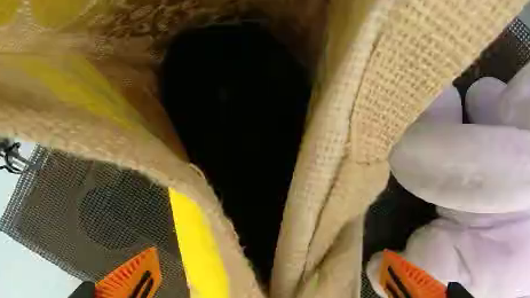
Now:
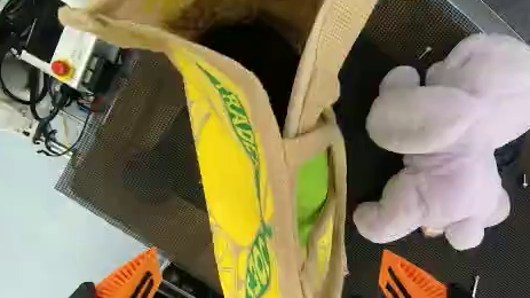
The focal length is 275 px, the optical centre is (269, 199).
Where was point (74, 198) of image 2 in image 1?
[21, 241]
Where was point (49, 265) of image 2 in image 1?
[28, 280]
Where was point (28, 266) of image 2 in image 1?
[5, 281]
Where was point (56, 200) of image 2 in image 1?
hidden
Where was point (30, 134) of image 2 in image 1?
out of view
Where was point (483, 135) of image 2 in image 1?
out of view
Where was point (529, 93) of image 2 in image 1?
out of view
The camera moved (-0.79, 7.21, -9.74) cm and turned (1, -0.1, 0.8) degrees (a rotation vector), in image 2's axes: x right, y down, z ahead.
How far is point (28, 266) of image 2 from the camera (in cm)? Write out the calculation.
In image 1: (5, 281)
Lens distortion: small
Corrected for the turn = (5, 281) rotated by (-1, 0.1, -0.8) degrees = (6, 290)
Disparity in y = 290 - 266 = 24 px
Pixels from centre = 290 - 199 = 91 px
Depth = (focal length × move down - pixels from centre × move ahead) / disparity = (275 × 7.21 - 91 × (-9.74)) / 24 = (1982.75 - (-886.34)) / 24 = 2869.09 / 24 = 119.5 cm
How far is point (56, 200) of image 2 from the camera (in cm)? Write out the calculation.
In image 1: hidden, so can't triangulate
Depth ≈ 114.3 cm
